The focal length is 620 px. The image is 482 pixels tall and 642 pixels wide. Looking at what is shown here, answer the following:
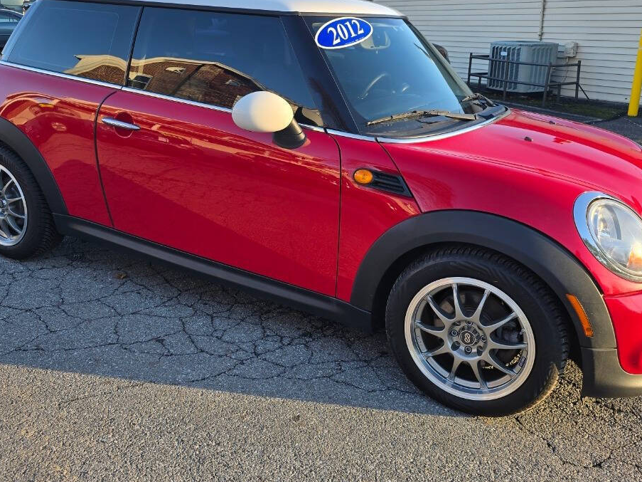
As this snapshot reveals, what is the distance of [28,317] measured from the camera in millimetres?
3383

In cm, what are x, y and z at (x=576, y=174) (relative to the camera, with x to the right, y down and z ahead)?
(105, -27, 251)

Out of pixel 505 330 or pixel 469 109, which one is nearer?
pixel 505 330

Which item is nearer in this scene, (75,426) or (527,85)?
(75,426)

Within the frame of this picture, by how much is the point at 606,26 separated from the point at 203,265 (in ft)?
35.7

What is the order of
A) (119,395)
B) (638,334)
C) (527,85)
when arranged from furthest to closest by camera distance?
(527,85)
(119,395)
(638,334)

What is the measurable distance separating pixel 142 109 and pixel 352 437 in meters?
1.96

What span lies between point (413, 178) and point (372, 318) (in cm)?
67

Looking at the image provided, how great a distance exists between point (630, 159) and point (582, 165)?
1.49 ft

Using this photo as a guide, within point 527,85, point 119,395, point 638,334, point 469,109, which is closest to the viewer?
point 638,334

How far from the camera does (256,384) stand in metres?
2.84

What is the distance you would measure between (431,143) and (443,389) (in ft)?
3.48

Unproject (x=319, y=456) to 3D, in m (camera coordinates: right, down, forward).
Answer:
(0.00, 0.82, 2.41)

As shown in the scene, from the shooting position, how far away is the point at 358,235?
2.69 m

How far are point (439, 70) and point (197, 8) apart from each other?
4.50 ft

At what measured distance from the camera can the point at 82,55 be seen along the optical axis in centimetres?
359

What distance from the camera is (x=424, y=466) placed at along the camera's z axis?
93.1 inches

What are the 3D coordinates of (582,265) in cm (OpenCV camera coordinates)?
(96, 9, 227)

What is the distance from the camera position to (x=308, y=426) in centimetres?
257

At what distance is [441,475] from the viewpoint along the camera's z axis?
2329 mm

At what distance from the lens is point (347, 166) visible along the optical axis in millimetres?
2655

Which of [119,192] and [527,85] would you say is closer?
[119,192]

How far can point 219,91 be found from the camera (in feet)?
10.0
